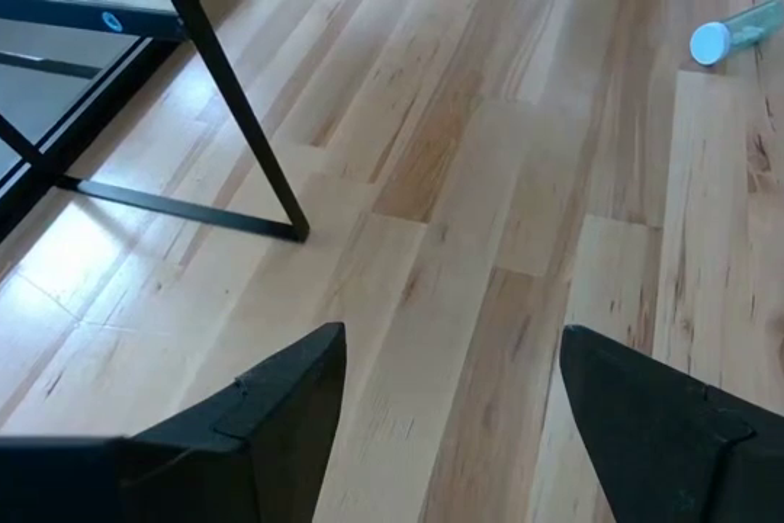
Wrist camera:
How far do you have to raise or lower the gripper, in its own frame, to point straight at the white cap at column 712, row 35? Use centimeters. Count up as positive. 9.4
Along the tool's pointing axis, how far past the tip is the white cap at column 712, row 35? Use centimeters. 25.7
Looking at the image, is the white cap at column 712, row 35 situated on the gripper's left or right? right
